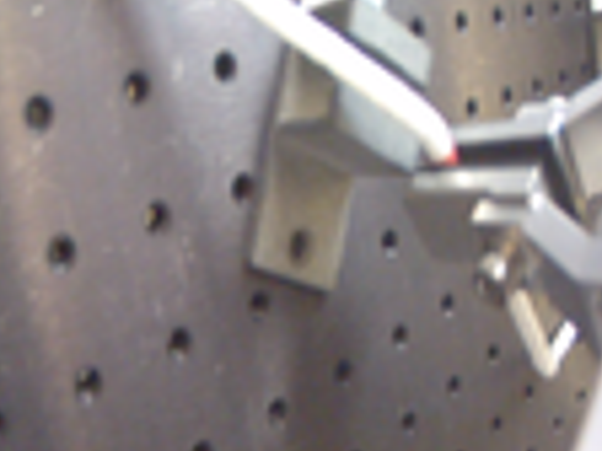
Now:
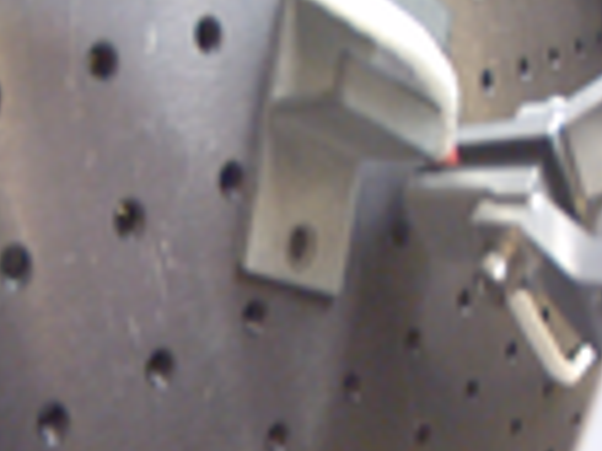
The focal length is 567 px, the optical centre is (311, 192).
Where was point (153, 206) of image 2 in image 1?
[177, 209]
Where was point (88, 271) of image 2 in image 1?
[122, 259]
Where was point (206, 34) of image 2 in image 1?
[223, 67]
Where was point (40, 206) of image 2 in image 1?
[84, 204]
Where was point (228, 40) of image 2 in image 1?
[242, 72]
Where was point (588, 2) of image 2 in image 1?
[573, 36]
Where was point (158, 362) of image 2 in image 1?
[178, 339]
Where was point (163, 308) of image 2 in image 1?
[183, 294]
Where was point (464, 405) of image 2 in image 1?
[447, 399]
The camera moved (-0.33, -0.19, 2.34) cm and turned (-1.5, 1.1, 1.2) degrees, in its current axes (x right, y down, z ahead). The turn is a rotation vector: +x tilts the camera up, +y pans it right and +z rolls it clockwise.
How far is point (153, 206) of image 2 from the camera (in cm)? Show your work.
In image 1: (177, 209)
Lens distortion: small
Corrected for the turn = (177, 209) rotated by (1.5, -1.1, -1.2) degrees = (166, 197)
Disparity in x = 166 - 153 = 13 px
Pixels from centre = 166 - 311 = -145 px
Depth = (focal length * move right - pixels from centre * move ahead) / disparity = (567 * (-0.33) - (-145) * 2.34) / 13 = (-187.11 - (-339.3)) / 13 = 152.19 / 13 = 11.7 cm
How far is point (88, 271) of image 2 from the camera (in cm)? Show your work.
In image 1: (122, 259)
Lens distortion: too large to triangulate
Depth by eye ≈ 10.3 cm
